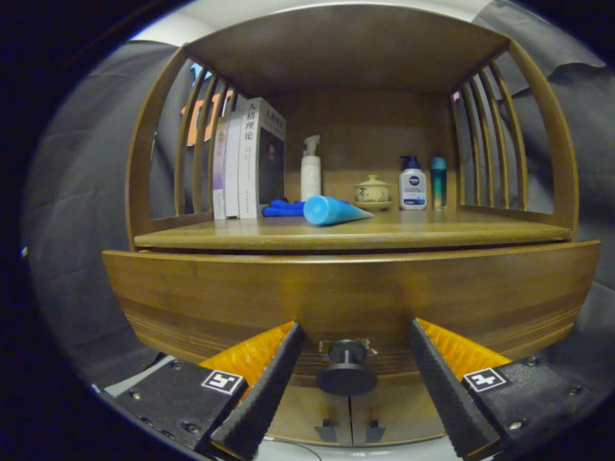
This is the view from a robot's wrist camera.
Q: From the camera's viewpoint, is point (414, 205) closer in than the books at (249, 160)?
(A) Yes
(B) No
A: (B) No
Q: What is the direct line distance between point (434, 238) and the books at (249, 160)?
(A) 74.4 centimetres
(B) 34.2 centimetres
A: (B) 34.2 centimetres
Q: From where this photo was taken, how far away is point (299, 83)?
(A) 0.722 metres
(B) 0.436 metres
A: (B) 0.436 metres
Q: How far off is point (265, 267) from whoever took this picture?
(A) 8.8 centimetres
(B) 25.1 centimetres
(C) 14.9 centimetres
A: (C) 14.9 centimetres
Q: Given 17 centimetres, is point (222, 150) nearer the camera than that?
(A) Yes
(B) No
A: (B) No
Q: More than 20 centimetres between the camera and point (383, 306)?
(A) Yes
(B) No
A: (B) No
